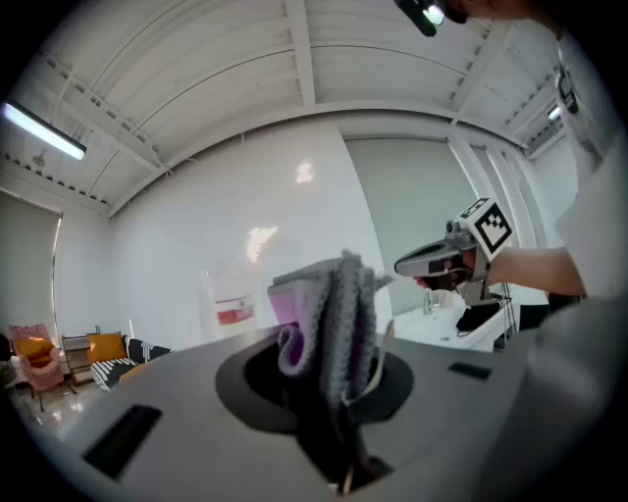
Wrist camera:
Find the difference in distance from the camera, the surface at 274,163 versus the cloth located at 323,304. Round it.

115 cm

The surface at 274,244 or the surface at 188,169, farther from camera?

the surface at 188,169

How far does the camera sit from the surface at 307,243? Round it.

106 cm

What's the depth of the surface at 326,197 in this frame? Round it.

110 cm

How far is the surface at 308,181 from where the picture was taken? Round it.

115 cm

I want to know how far the surface at 251,191 is from the camera. Round it.

119 cm

How far off is the surface at 274,244 from the cloth located at 323,304? Round it.

106 cm

